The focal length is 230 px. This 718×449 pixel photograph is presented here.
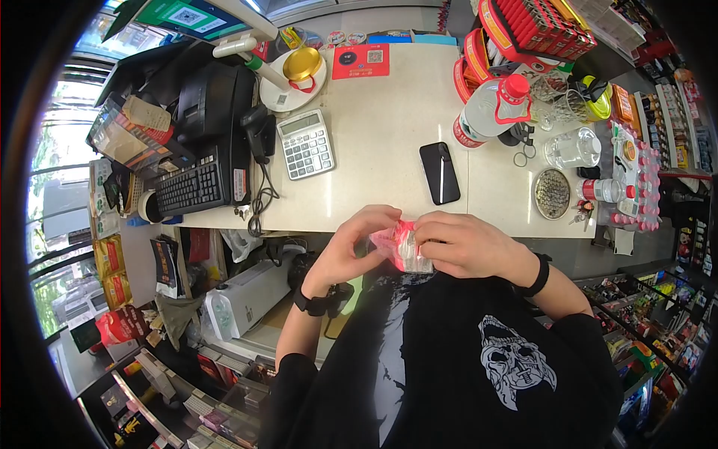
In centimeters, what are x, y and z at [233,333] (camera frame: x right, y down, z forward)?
(-61.3, 45.2, 76.2)

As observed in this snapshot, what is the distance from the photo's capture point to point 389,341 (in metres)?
0.260

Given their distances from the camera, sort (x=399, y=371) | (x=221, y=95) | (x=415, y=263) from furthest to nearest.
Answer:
(x=221, y=95) > (x=415, y=263) > (x=399, y=371)

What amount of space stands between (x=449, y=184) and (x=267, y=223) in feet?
1.706

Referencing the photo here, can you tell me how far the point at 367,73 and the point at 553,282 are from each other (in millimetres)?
640

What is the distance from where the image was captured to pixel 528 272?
26.5cm

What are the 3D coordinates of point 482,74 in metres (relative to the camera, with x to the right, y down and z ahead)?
(0.215, -0.315, 0.366)

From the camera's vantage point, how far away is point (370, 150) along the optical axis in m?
0.563

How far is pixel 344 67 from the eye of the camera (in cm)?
54.0

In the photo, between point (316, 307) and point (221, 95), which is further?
point (221, 95)

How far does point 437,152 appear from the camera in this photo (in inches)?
21.46

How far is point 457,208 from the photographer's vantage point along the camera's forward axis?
0.567 metres

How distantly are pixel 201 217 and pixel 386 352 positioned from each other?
84.7cm

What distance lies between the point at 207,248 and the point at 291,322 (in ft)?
3.316

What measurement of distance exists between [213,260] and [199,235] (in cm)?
16.9

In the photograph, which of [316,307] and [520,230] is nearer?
[316,307]

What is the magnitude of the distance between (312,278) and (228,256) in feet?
3.373

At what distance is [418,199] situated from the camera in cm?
56.9

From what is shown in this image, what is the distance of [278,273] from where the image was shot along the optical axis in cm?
118.4

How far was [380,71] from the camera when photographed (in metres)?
0.528

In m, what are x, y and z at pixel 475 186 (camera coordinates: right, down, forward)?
(0.252, -0.104, 0.558)

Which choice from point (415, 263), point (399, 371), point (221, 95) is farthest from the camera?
point (221, 95)
